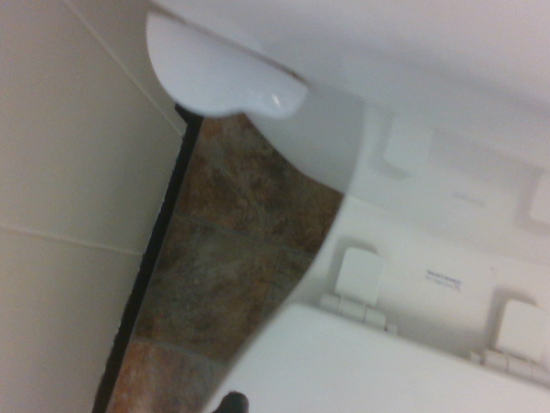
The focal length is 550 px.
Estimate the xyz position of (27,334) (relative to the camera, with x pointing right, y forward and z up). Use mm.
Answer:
(-241, 546, -125)

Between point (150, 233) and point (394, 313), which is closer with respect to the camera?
point (394, 313)

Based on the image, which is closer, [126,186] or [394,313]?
[394,313]

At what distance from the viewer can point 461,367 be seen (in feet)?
1.382

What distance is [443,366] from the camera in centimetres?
42.2

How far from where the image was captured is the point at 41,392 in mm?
610

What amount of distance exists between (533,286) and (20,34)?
1.476 feet

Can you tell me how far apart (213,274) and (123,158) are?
0.283 m

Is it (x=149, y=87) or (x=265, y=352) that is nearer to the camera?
(x=265, y=352)

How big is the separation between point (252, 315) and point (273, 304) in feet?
0.118

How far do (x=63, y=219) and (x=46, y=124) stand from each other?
11.2 cm

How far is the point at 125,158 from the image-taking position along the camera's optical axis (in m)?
0.647

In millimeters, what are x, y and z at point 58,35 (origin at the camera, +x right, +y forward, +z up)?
(-178, 456, 140)

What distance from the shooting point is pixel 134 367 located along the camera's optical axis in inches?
33.18

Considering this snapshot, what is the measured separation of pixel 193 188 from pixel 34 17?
0.480m

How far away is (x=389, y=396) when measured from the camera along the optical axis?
16.60 inches

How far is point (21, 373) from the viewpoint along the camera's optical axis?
0.554 meters

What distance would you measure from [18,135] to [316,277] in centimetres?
27.1

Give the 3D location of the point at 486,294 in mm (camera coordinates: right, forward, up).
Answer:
(177, 469, -73)

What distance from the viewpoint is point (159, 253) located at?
34.13 inches

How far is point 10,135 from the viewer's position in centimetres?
43.3
